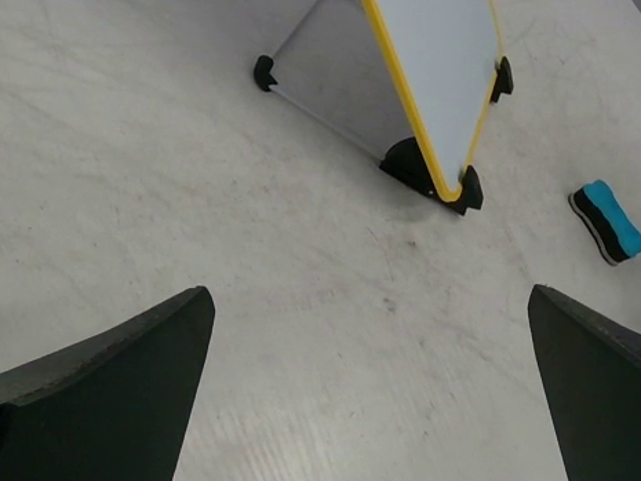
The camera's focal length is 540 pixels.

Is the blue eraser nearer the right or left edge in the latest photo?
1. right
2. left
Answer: 1
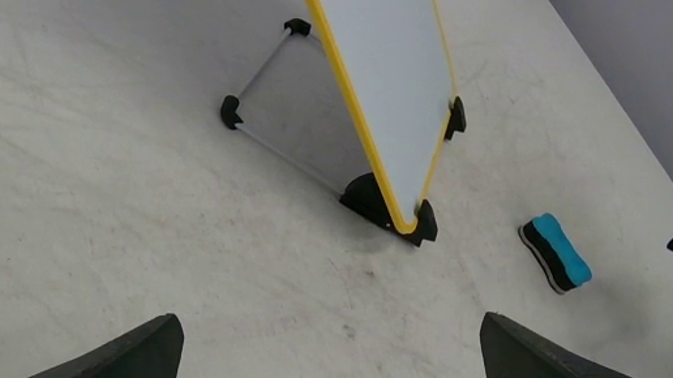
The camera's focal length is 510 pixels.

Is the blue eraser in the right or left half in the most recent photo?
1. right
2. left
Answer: 1
